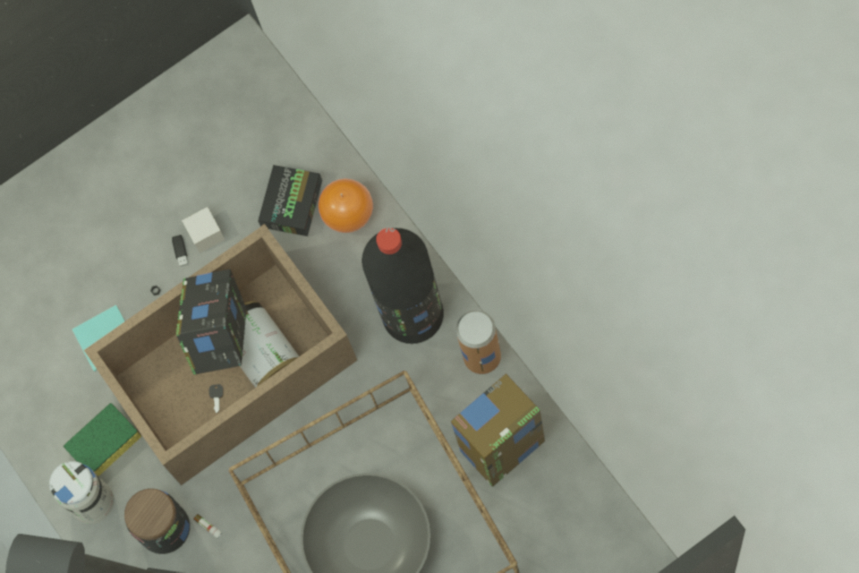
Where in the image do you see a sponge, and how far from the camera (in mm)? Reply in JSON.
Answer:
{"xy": [103, 440], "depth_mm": 2880}

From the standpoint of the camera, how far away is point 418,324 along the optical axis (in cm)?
284.1

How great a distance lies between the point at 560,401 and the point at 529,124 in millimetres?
513

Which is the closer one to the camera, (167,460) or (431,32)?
(167,460)

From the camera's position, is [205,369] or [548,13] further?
[548,13]

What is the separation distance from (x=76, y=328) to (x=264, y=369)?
1.004 feet

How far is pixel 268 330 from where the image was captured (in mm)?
2870

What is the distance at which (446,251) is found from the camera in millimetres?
3640

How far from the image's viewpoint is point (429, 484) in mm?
2850

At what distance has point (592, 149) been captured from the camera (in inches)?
144.72

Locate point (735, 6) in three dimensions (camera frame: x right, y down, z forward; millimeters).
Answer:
(548, -502, 3739)

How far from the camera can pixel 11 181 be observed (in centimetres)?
305.4

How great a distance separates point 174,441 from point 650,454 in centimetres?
93.9

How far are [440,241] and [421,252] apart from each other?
0.952 metres

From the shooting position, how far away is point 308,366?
9.221ft

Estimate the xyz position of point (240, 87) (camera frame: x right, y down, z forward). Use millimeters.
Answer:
(-279, -293, 3069)

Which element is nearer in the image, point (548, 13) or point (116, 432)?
point (116, 432)

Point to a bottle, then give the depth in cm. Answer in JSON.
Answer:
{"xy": [403, 285], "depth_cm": 269.1}

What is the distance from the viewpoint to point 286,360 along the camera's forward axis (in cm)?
285.1
